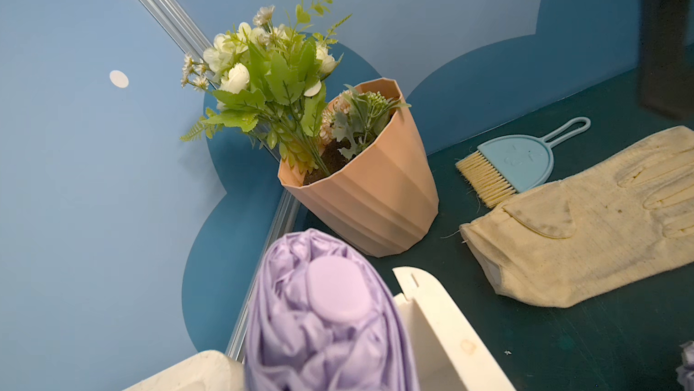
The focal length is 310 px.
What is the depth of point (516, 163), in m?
0.43
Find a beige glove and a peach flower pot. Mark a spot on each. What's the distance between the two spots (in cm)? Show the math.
Beige glove: pixel (659, 208), depth: about 29.7 cm
Peach flower pot: pixel (376, 201), depth: about 36.8 cm
Difference in the image plane: about 26.1 cm
Depth difference = 36.8 - 29.7 = 7.1 cm
Total distance = sqrt(difference in the image plane^2 + depth difference^2) = sqrt(26.1^2 + 7.1^2) = 27.0 cm
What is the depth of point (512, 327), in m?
0.31
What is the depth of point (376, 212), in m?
0.38
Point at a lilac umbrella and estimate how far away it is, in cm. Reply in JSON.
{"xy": [330, 380], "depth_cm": 7.5}
